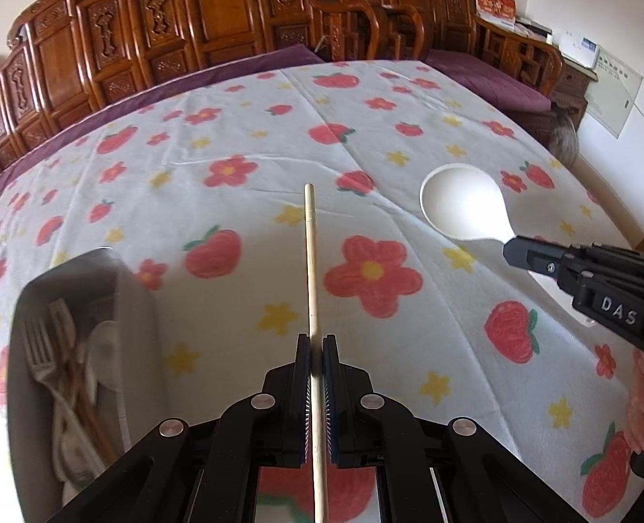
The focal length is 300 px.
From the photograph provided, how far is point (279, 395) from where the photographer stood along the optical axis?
86 millimetres

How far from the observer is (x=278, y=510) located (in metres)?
0.121

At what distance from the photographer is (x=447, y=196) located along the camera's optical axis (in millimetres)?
181

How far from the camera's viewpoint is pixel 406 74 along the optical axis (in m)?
0.470

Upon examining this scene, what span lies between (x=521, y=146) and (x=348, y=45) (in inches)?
24.64

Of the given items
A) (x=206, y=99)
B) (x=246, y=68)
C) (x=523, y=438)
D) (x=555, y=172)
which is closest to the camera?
(x=523, y=438)

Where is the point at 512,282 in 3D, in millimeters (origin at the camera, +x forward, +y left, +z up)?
(204, -155, -16)

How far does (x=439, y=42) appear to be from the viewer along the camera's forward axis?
1.006 meters

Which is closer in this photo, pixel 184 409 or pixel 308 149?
pixel 184 409

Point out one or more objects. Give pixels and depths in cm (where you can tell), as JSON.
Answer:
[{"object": "fork", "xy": [41, 352]}, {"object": "grey utensil tray", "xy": [140, 309], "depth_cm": 16.7}, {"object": "spoon", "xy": [464, 208], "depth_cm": 18.2}, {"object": "pale wooden chopstick", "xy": [311, 270]}]

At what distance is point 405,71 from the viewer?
0.482 m

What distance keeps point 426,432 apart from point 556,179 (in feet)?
1.290

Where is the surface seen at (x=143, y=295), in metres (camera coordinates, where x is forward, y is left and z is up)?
(0.180, 0.126, -0.023)

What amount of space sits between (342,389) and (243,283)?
5.52 inches

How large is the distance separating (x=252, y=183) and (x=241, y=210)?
1.47 inches

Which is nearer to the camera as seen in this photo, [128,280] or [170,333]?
[128,280]

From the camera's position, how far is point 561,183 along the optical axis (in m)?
0.287

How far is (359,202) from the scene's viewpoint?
0.255m
